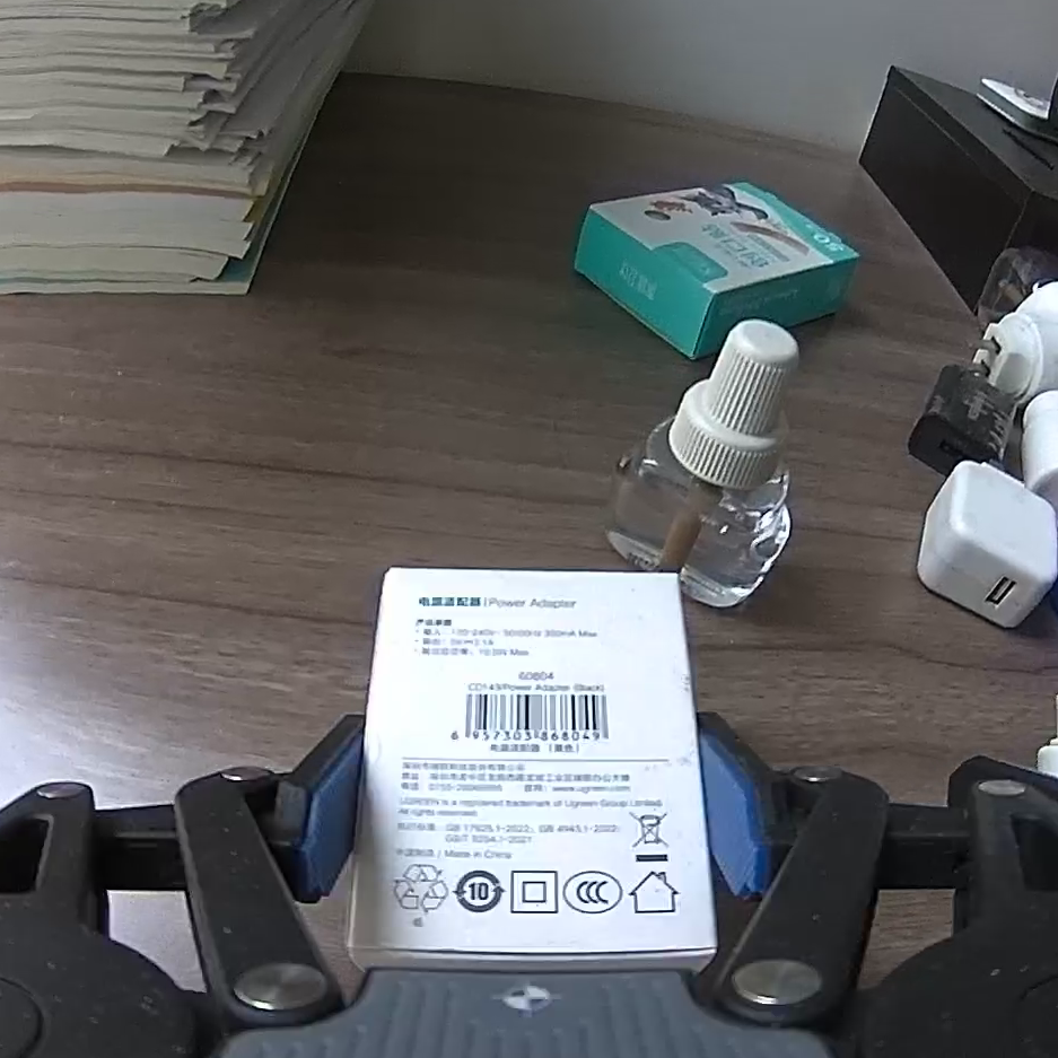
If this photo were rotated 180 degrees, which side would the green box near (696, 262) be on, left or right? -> left
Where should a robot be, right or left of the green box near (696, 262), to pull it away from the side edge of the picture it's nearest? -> left
